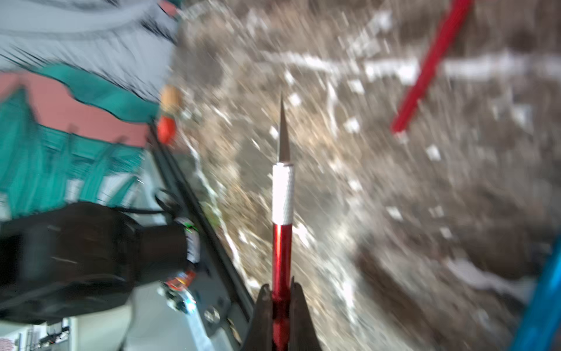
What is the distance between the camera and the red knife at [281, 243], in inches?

3.0

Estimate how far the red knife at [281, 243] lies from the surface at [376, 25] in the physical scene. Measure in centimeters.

12.9

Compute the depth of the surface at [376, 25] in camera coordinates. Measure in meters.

0.117

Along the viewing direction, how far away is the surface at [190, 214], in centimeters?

26.2

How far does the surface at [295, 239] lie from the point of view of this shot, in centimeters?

15.2

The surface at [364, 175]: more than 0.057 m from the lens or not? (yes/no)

yes

